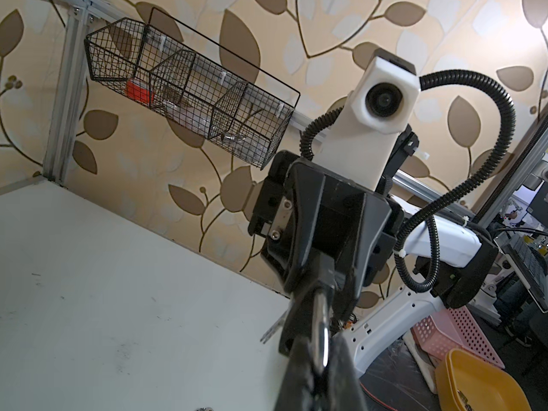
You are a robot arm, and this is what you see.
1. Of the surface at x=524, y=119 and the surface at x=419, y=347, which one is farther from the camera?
The surface at x=419, y=347.
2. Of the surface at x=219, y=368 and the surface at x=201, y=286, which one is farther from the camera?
The surface at x=201, y=286.
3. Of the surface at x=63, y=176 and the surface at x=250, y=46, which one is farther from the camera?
The surface at x=63, y=176.
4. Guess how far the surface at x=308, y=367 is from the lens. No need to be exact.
80 millimeters.
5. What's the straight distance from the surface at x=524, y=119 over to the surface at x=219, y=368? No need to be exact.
824 millimeters.
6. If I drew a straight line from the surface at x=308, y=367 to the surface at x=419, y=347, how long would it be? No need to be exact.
917 millimeters.
